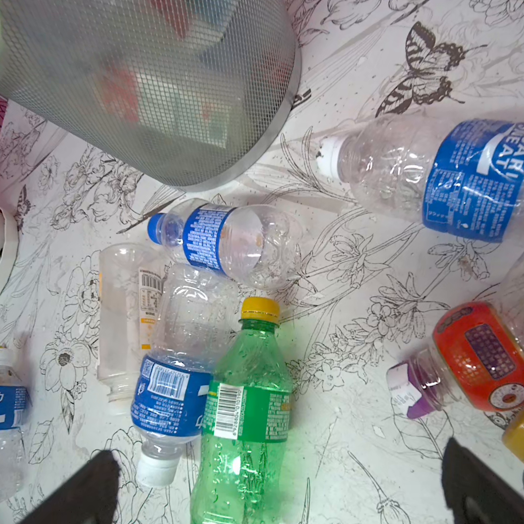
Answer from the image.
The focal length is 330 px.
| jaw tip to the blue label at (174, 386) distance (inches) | 6.9 |
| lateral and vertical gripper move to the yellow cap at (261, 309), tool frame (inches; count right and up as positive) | (-0.6, -1.7) |
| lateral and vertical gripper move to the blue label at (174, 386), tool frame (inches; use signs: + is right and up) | (-3.2, -3.5) |
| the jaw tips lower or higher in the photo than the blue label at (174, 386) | lower |
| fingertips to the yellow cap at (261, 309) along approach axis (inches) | 6.1 |
